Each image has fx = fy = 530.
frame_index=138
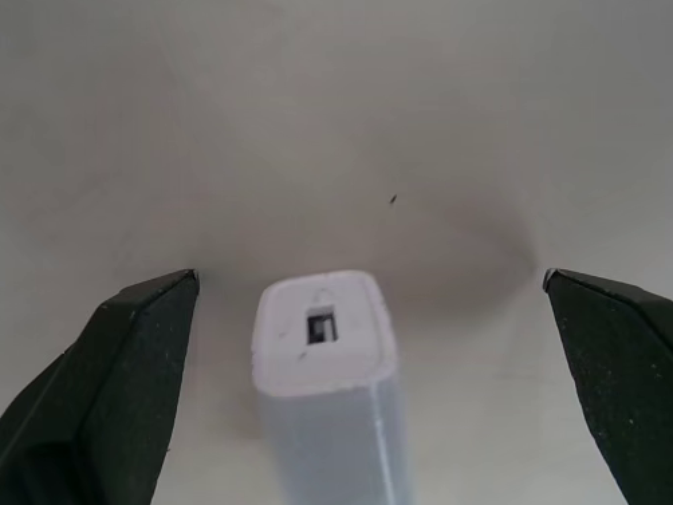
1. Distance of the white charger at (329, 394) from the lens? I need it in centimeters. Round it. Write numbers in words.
eight centimetres
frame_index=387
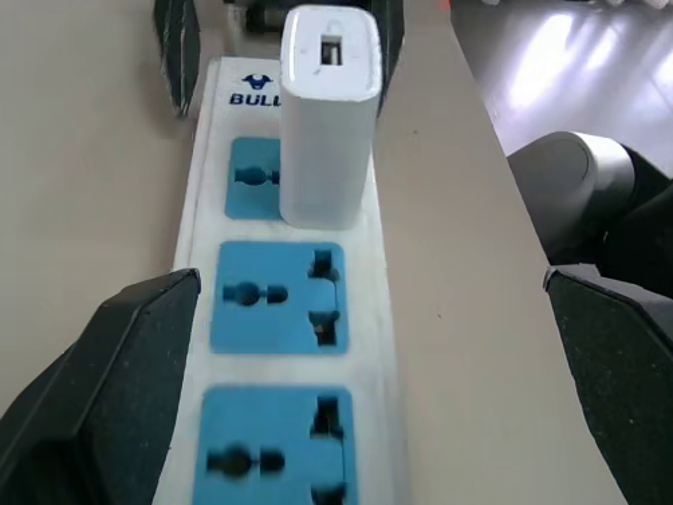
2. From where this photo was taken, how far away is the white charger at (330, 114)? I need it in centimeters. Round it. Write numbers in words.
thirteen centimetres
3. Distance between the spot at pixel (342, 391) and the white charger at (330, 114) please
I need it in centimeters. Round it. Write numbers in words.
seven centimetres
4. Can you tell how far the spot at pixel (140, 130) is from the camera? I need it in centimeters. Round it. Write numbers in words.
twenty-two centimetres
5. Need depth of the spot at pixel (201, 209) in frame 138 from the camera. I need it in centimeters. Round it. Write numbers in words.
ten centimetres
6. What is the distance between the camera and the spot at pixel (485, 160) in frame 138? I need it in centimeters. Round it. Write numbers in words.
ten centimetres
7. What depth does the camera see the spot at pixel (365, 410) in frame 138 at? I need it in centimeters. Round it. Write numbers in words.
eight centimetres
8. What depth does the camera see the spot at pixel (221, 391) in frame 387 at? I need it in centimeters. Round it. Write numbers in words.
twelve centimetres
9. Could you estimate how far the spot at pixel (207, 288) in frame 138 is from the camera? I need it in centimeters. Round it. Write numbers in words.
eleven centimetres
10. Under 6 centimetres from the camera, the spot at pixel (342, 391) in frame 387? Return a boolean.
false
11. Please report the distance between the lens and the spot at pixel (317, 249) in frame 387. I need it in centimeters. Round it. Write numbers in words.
fifteen centimetres
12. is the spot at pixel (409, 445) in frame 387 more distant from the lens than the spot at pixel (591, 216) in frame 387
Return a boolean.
false
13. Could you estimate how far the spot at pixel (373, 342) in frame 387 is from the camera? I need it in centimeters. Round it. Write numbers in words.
fourteen centimetres
